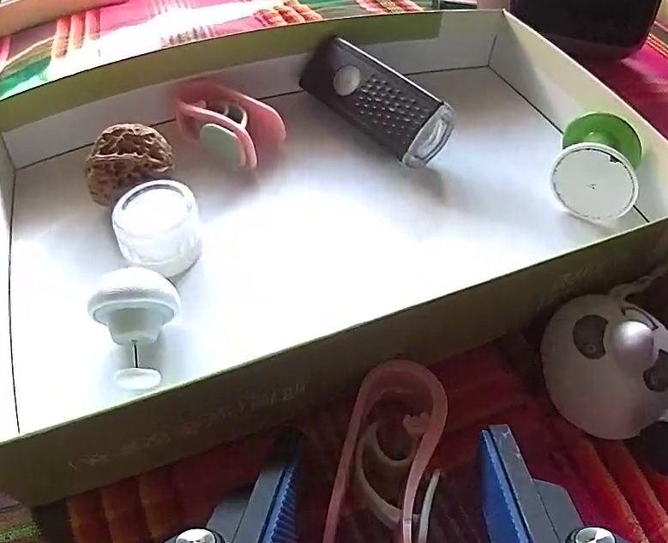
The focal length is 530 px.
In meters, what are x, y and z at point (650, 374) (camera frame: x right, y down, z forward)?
(0.086, 0.027, 0.124)

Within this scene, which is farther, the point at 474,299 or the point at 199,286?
the point at 199,286

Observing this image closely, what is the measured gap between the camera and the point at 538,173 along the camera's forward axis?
203 mm

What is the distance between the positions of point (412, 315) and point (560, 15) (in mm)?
240

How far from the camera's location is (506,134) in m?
0.219

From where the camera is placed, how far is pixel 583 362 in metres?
0.130

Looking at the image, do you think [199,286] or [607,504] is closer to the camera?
[607,504]

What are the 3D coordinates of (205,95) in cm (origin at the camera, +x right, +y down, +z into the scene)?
(-5.2, -7.0, 19.8)

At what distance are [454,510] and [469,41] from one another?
21.7 centimetres

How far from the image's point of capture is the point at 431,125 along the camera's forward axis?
0.184m

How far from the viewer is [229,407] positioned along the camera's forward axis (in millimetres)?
112

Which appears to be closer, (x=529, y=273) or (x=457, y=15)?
(x=529, y=273)

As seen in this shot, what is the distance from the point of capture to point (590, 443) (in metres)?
0.131

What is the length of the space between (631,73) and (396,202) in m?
0.224

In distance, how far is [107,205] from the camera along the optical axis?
166 mm

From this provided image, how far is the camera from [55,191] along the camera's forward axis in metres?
0.184

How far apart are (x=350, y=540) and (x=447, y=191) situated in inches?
5.02

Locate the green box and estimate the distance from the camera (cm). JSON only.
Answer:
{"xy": [251, 420], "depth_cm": 12.2}
